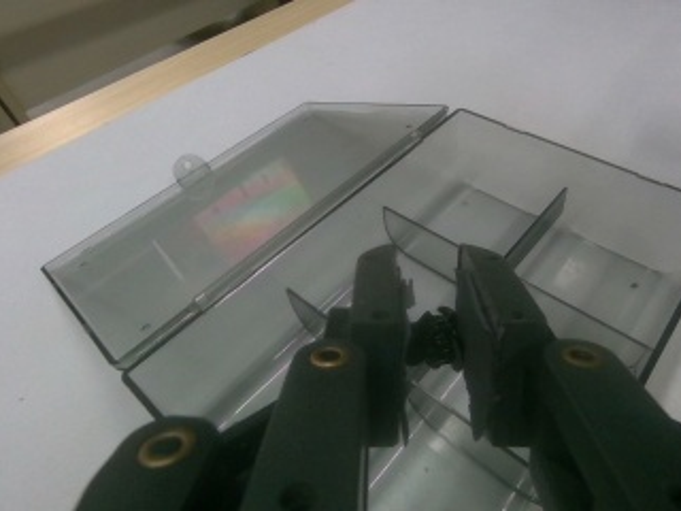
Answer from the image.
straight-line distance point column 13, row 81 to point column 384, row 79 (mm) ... 1282
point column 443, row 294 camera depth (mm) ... 203
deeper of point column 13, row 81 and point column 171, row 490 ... point column 13, row 81
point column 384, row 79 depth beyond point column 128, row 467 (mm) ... 280
